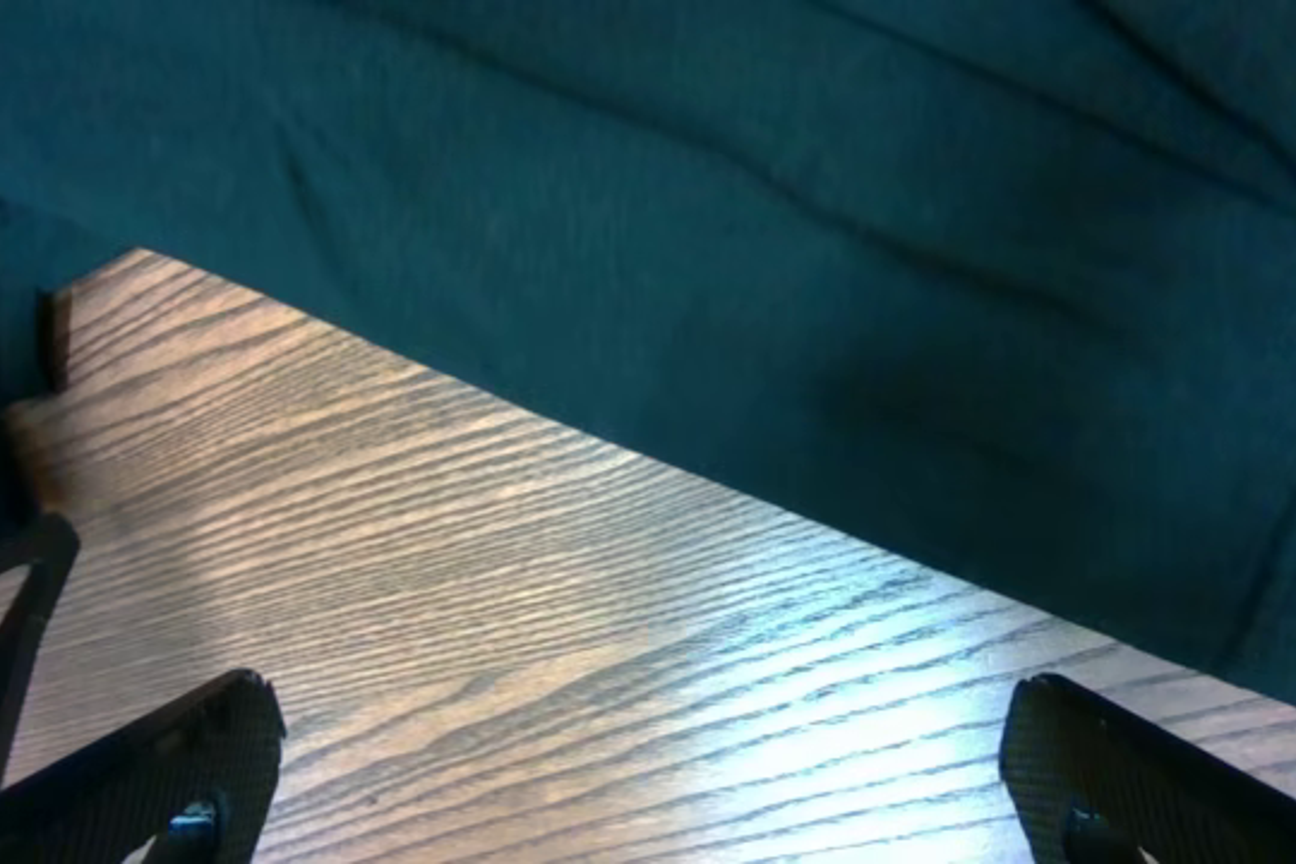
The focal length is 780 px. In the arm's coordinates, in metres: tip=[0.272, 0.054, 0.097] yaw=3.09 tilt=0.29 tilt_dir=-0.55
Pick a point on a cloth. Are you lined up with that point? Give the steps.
Cloth: pixel (944, 262)
Spot straight below the gripper: (751, 451)
Gap right in the image ≈ 0.041 m
Gap up in the image ≈ 0.046 m
Image right, in the arm's axes = (cos(yaw), sin(yaw)) = (cos(3.09), sin(3.09)) = (-0.999, 0.052)
Image up, in the arm's axes = (-sin(yaw), cos(yaw)) = (-0.052, -0.999)
Move = gap right · image right + gap up · image up = 0.041 · (-0.999, 0.052) + 0.046 · (-0.052, -0.999) = (-0.043, -0.044) m
Target = tip + move = (0.272, 0.054) + (-0.043, -0.044) = (0.229, 0.010) m
Length of the move = √((-0.043)² + (-0.044)²) = 0.062 m
Lined up (within 0.02 m)? 0.062 ≥ 0.02, so no
